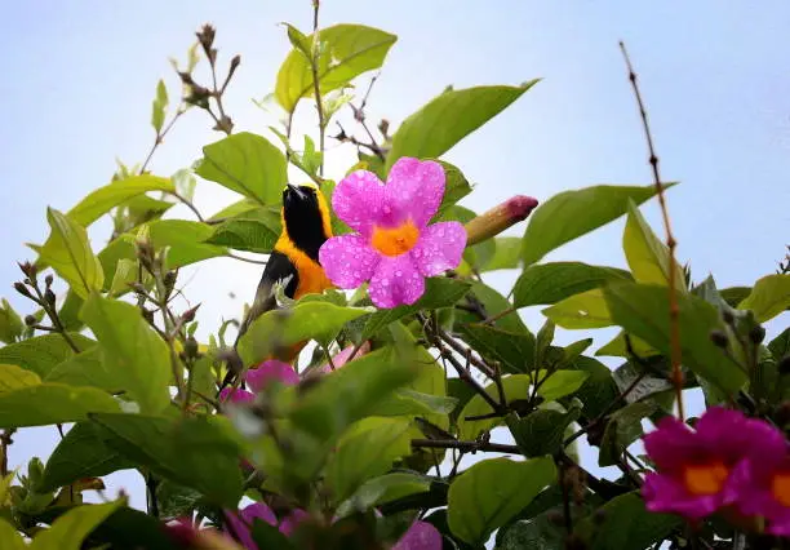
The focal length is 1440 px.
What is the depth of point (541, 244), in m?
0.982
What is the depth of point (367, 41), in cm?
115.5
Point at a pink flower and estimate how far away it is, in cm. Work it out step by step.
Location: (393, 233)
Edges: (368, 292), (426, 162)
Size in the image = sqrt((426 - 368)^2 + (292 - 162)^2) = 142 px
Actual size ≈ 8.8 cm
Distance = focal length * actual size / size in the image = 1440 * 8.8 / 142 = 89.2 cm
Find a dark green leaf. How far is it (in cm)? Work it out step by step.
Location: (577, 216)
Edges: (522, 243), (670, 185)
Size in the image = sqrt((670 - 522)^2 + (243 - 185)^2) = 159 px
Actual size ≈ 10.6 cm
Distance = focal length * actual size / size in the image = 1440 * 10.6 / 159 = 96.0 cm
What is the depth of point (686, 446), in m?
0.696
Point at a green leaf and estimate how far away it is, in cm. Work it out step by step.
Location: (451, 120)
Edges: (387, 155), (536, 79)
Size in the image = sqrt((536 - 387)^2 + (155 - 79)^2) = 167 px
Actual size ≈ 11.5 cm
Distance = focal length * actual size / size in the image = 1440 * 11.5 / 167 = 99.2 cm
